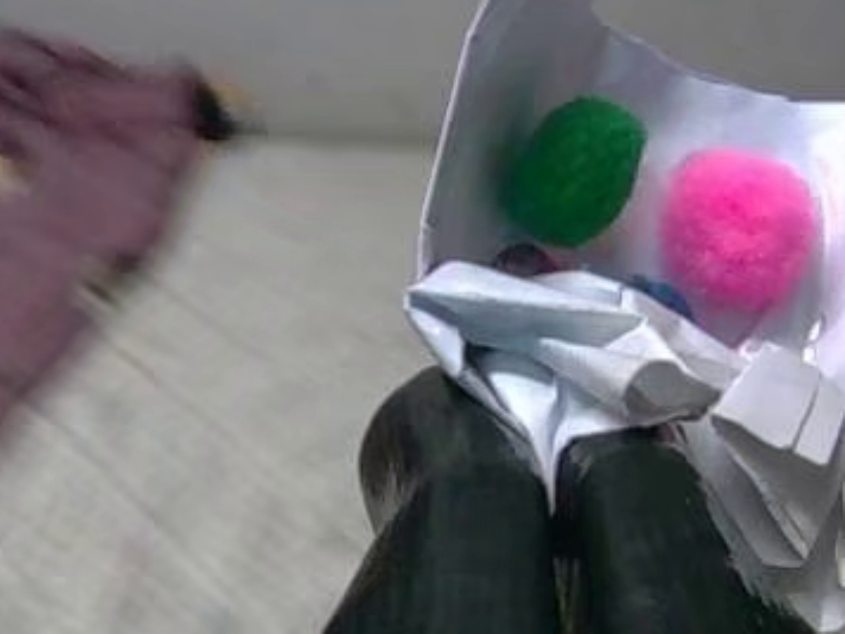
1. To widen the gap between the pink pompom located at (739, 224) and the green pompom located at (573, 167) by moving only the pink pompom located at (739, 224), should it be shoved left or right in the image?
right
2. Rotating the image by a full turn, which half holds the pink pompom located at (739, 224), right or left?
right
